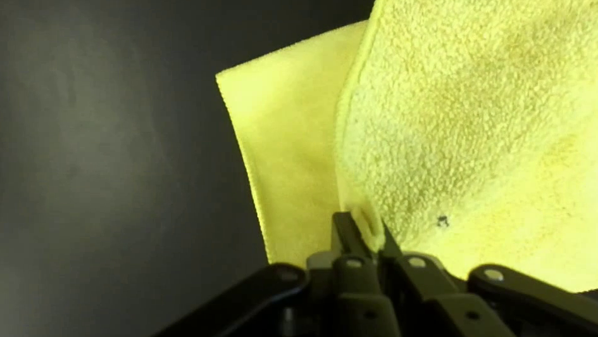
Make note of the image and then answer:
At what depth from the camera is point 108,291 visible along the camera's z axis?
0.319 m

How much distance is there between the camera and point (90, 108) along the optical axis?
27.3 cm

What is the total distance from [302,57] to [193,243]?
0.139 metres

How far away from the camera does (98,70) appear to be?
264mm

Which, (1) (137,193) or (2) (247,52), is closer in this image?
(2) (247,52)

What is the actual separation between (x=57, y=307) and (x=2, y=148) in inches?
4.84

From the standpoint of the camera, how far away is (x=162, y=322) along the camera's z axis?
32.3 cm

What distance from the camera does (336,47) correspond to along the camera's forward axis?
234 mm

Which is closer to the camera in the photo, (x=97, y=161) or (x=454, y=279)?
(x=454, y=279)

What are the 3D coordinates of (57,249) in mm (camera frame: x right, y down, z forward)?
(-167, 56, 312)

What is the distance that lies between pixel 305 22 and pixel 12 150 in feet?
0.666

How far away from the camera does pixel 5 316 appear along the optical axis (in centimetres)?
34.1

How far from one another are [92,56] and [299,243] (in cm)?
16.0

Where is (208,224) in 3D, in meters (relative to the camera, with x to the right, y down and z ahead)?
(-0.057, 0.035, 0.290)

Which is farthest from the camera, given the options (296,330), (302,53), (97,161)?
(97,161)

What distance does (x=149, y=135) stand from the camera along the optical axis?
27.4 cm

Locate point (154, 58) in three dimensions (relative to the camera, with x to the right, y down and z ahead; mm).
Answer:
(-81, -62, 258)

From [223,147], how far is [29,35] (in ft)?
0.421

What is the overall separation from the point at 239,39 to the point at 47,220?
18.1 centimetres

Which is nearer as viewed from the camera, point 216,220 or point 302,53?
point 302,53

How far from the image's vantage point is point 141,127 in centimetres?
27.3

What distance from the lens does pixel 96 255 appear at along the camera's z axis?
309mm

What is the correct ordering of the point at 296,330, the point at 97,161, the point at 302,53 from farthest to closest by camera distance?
the point at 97,161 → the point at 302,53 → the point at 296,330
